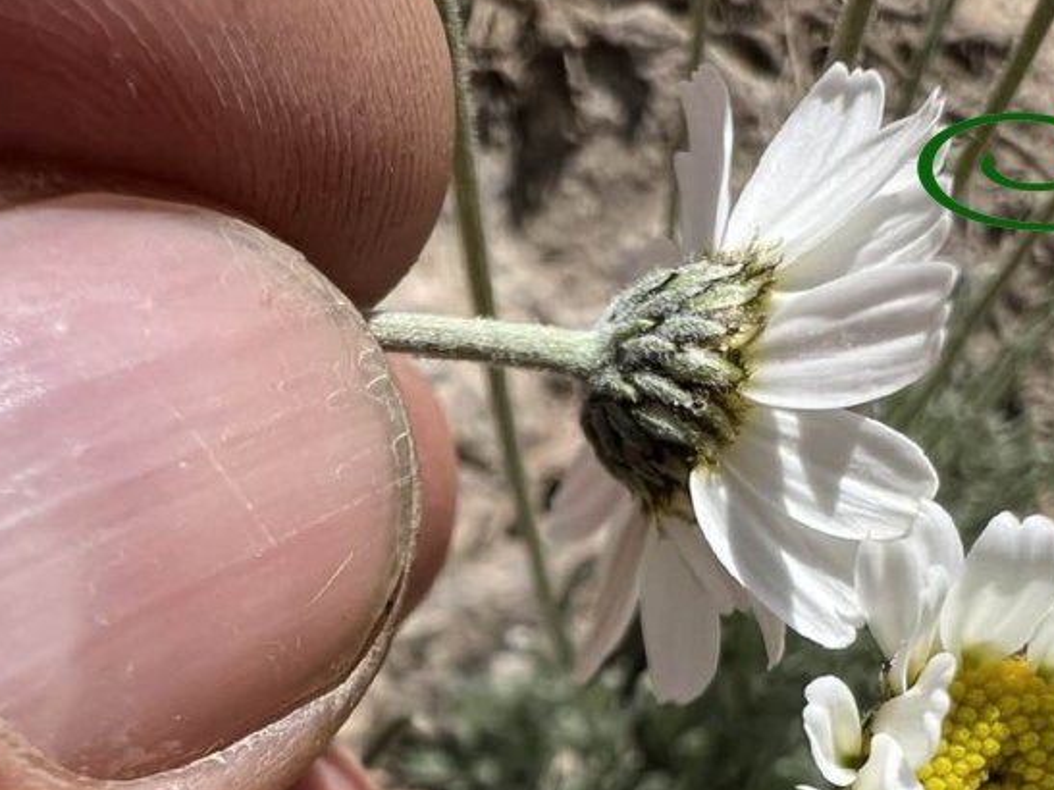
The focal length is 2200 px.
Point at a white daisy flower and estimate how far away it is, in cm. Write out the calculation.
Pixel: (764, 384)
Edges: (665, 696), (862, 72)
Apparent size = √((862 - 665)² + (696 - 72)²) = 654 px
True size ≈ 2.5 cm
Depth = focal length · true size / apparent size = 2200 · 2.5 / 654 = 8.4 cm
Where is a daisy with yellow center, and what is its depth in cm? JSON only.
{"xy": [1027, 754], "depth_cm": 8.8}
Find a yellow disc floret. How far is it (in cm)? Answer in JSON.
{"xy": [1016, 769], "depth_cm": 8.8}
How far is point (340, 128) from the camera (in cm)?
8.6
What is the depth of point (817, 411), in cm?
8.2
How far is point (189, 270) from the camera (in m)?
0.078
